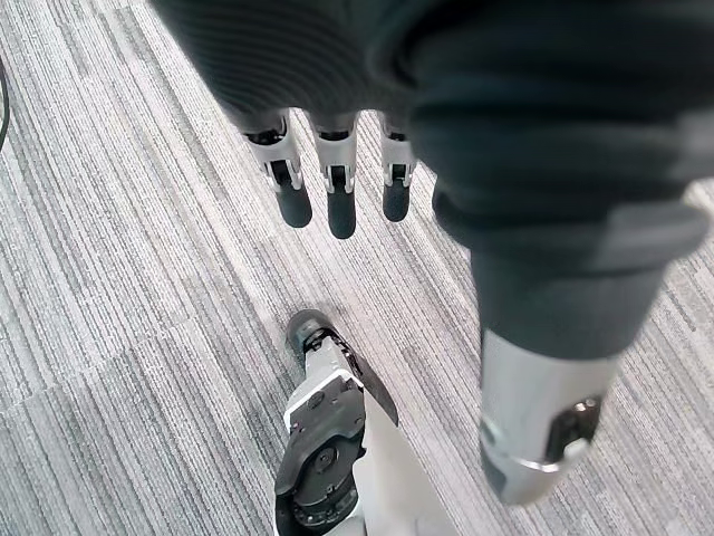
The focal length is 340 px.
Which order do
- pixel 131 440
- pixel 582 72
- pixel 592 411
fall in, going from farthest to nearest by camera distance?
pixel 131 440 → pixel 592 411 → pixel 582 72

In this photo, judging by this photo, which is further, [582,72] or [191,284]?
[191,284]

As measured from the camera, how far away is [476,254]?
0.197 ft

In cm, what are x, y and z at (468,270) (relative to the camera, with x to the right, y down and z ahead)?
(16.7, -1.1, 55.9)

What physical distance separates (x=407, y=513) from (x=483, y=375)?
16.0 centimetres

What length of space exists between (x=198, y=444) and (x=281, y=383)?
13.7cm

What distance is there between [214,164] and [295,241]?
18.3 cm

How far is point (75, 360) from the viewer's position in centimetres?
47.4

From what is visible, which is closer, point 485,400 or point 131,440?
point 485,400

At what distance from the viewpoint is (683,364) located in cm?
55.0

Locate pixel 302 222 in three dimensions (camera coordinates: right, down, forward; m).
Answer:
(-0.033, -0.028, 0.173)

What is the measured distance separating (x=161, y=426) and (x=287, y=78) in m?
0.54

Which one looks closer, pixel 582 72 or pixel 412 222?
pixel 582 72

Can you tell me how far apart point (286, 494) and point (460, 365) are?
0.36 m

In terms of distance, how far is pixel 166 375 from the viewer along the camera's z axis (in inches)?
19.02

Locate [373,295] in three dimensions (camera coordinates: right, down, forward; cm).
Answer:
(0.9, 2.9, 53.4)

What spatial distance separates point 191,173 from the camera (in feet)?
1.78

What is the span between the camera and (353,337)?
0.52m

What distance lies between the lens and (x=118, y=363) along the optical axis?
0.48 meters

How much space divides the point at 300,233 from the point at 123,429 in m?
0.37

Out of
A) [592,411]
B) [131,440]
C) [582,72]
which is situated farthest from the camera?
[131,440]

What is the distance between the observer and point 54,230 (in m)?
0.50

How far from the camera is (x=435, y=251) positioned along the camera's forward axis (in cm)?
56.0
